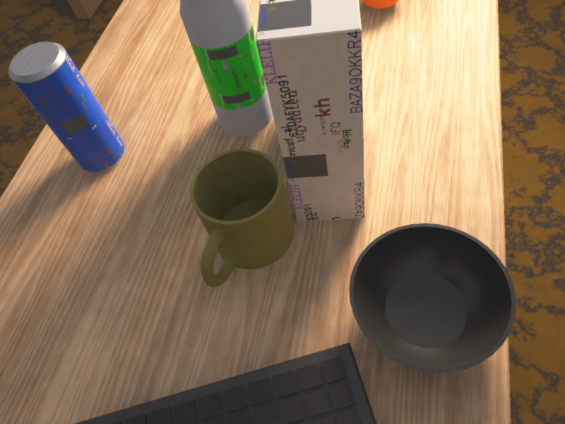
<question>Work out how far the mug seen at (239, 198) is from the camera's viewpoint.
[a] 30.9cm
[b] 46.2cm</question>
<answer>[b]</answer>
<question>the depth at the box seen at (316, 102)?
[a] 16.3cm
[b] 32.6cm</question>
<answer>[b]</answer>
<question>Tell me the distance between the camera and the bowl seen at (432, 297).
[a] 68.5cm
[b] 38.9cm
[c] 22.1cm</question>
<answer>[b]</answer>
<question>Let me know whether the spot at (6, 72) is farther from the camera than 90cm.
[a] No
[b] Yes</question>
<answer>[b]</answer>
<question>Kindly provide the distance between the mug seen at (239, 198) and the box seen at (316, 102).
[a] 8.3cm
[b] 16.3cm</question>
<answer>[b]</answer>
